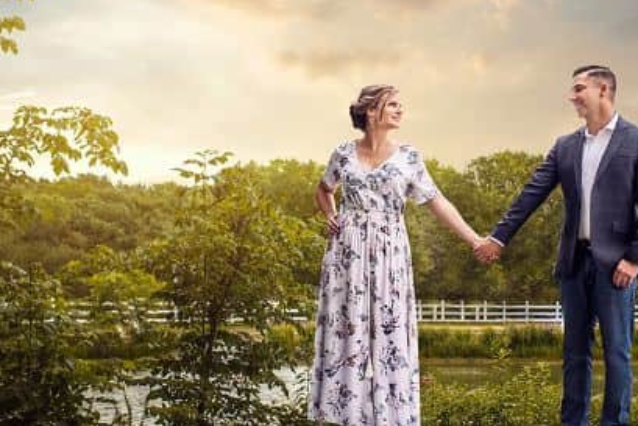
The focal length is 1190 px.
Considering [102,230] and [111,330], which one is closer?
[111,330]

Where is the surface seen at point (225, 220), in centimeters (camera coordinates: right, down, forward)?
(-71, 5, 936)

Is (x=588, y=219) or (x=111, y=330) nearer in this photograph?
(x=588, y=219)

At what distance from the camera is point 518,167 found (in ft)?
164

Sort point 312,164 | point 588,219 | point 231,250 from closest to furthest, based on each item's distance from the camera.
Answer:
point 588,219
point 231,250
point 312,164

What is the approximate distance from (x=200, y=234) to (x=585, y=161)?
373 centimetres

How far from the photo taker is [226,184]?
9.50 m

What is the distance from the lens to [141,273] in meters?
9.31

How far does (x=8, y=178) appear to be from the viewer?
11.4 m

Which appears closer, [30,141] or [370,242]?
[370,242]

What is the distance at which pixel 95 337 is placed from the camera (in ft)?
30.2

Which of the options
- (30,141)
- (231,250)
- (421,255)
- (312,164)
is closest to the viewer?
(231,250)

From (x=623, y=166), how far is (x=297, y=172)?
46.0 metres

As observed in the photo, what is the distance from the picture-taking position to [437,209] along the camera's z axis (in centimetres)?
699

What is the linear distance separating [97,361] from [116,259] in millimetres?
791

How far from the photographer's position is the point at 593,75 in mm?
6356

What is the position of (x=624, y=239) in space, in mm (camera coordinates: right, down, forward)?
(1631, 147, 6257)

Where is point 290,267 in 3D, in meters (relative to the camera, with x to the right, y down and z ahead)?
(-0.20, 0.41, 9.29)

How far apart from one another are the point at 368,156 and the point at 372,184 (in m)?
0.18

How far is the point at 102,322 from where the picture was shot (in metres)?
9.26

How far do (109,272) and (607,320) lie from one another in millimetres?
4455

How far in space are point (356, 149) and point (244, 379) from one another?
2969mm

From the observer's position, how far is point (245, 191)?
9.36 metres
